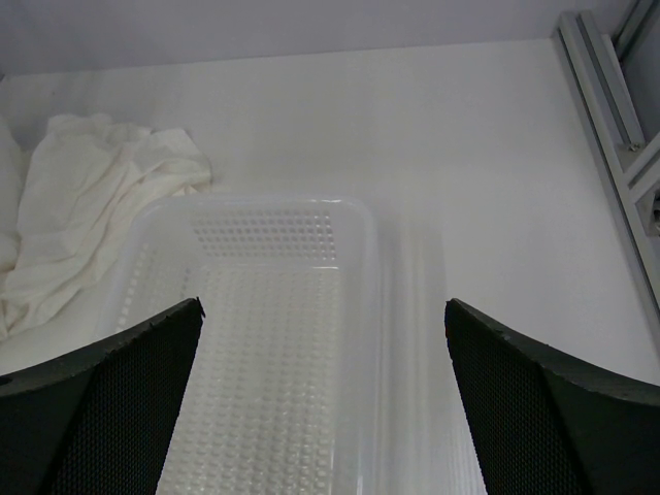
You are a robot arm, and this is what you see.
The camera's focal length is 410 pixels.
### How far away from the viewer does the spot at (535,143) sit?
53.2 cm.

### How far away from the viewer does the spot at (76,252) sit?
51.4 cm.

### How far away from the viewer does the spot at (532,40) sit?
61.4 cm.

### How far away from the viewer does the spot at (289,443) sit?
40.8 cm.

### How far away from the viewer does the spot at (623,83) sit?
52.5 cm.

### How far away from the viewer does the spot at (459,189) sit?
51.6 cm.

